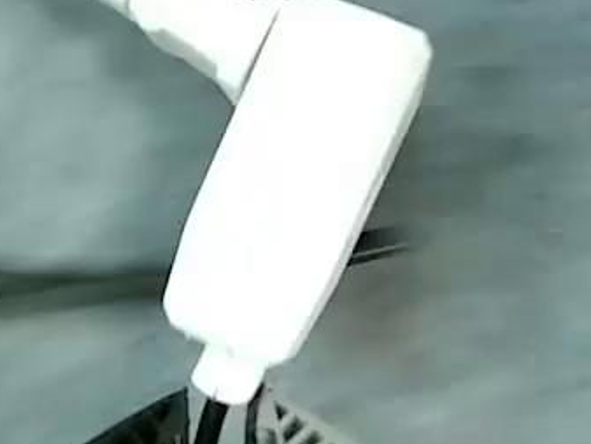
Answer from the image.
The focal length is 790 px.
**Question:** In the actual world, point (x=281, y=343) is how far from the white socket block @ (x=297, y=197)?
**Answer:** Looks like 2.0cm.

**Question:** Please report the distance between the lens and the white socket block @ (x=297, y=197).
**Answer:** Around 10.3cm.

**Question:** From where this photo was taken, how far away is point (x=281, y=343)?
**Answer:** It's 10.5cm away.

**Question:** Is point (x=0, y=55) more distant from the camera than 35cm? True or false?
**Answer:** False.

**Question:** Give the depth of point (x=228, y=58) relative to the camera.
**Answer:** Maybe 10.8cm.

